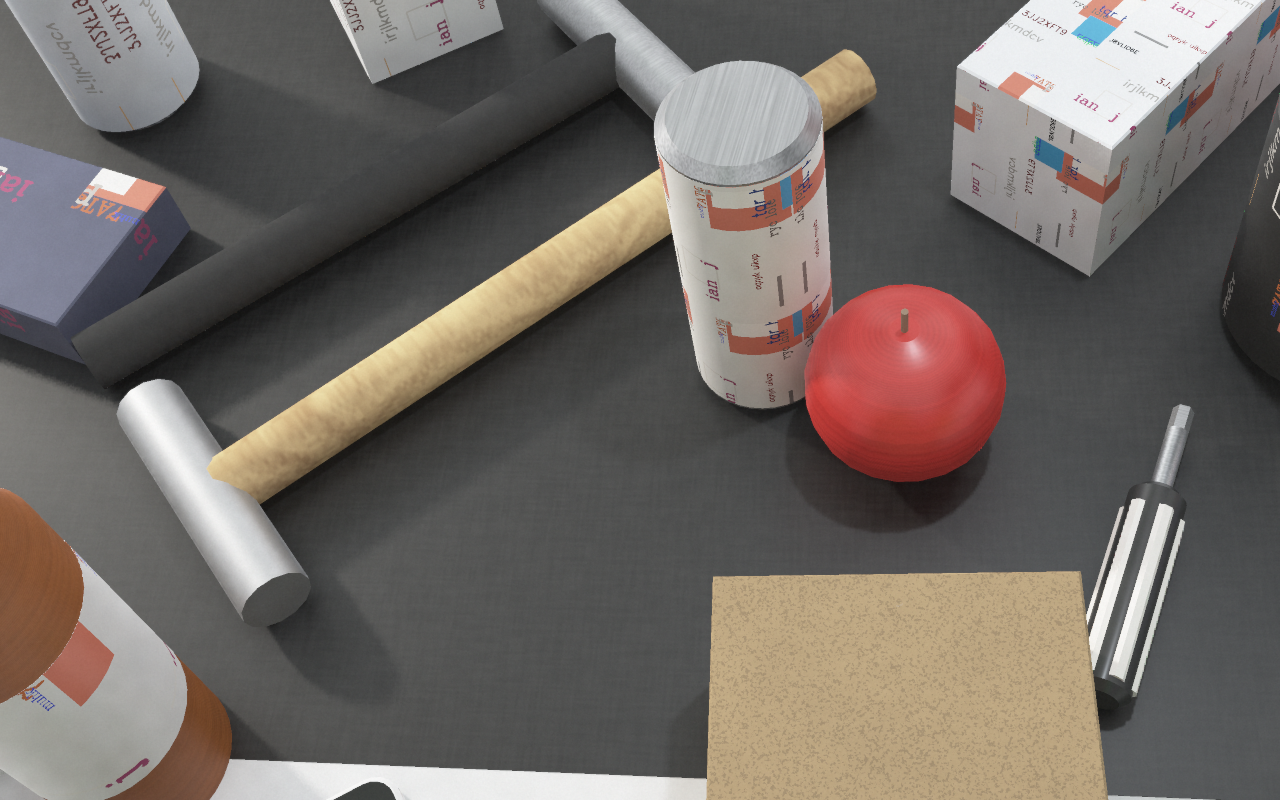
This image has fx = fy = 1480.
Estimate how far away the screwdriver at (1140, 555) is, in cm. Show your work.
Physical size ≈ 2.1 cm
Endpoints: (1108, 546), (1173, 565)
Size in the image = √((1173 − 1108)² + (565 − 546)²) = 68 px
Distance from the camera = focal length × physical size / size in the image = 1480 × 2.1 / 68 = 45.7 cm
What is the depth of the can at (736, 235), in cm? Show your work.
Physical size ≈ 5.1 cm
Endpoints: (674, 239), (828, 230)
Size in the image = √((828 − 674)² + (239 − 230)²) = 154 px
Distance from the camera = focal length × physical size / size in the image = 1480 × 5.1 / 154 = 49.0 cm
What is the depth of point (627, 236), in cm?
59.1
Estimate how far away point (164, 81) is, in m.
0.677
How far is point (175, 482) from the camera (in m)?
0.550
